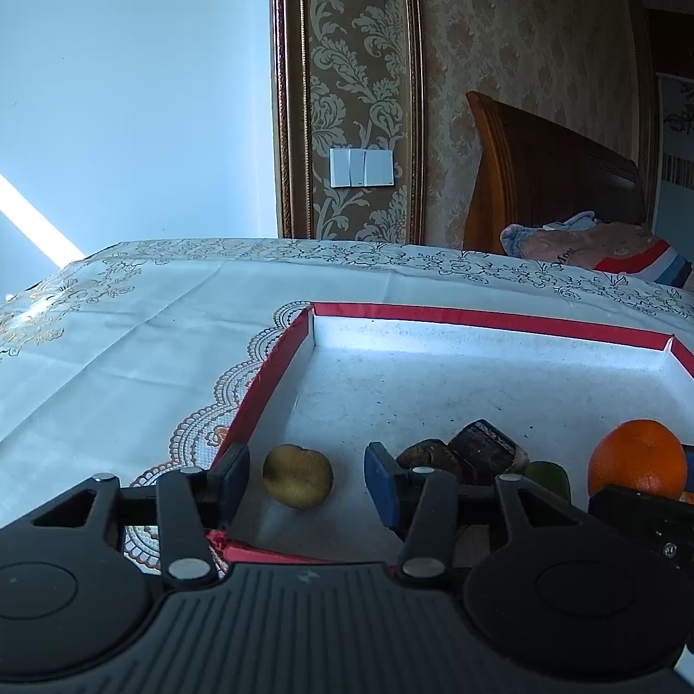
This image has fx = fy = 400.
Find the red-rimmed tray and give the pixel.
(482, 322)
Find the depth of the small yellow-brown fruit. Answer in a sentence.
The camera depth at the small yellow-brown fruit is 0.156 m.
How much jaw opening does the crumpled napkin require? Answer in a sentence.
I don't see any crumpled napkin in this image.
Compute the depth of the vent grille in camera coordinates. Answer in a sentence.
I don't see any vent grille in this image.
Locate an embroidered white tablecloth with one point.
(72, 363)
